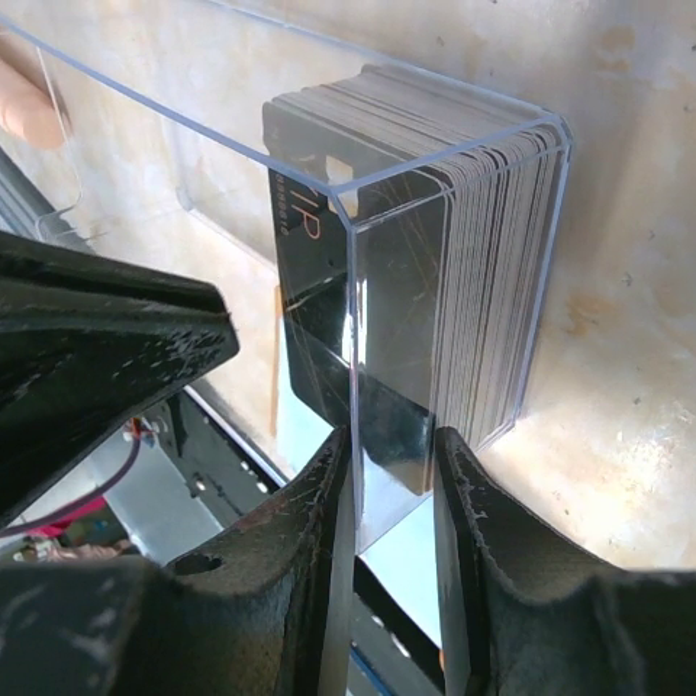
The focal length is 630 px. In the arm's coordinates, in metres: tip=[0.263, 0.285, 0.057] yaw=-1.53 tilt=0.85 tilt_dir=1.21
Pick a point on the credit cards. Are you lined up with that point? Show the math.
Credit cards: pixel (438, 276)
Where the gripper would land if lowered straight down: (398, 438)
Gap right in the image ≈ 0.009 m
Gap up in the image ≈ 0.046 m
Image right, in the arm's axes = (cos(yaw), sin(yaw)) = (cos(-1.53), sin(-1.53)) = (0.041, -0.999)
Image up, in the arm's axes = (-sin(yaw), cos(yaw)) = (0.999, 0.041)
Move = gap right × image right + gap up × image up = 0.009 × (0.041, -0.999) + 0.046 × (0.999, 0.041) = (0.046, -0.007) m
Goal = tip + move = (0.263, 0.285) + (0.046, -0.007) = (0.309, 0.278) m
Distance to move = √(0.046² + (-0.007)²) = 0.047 m
Lined up (within 0.02 m)? 0.047 ≥ 0.02, so no
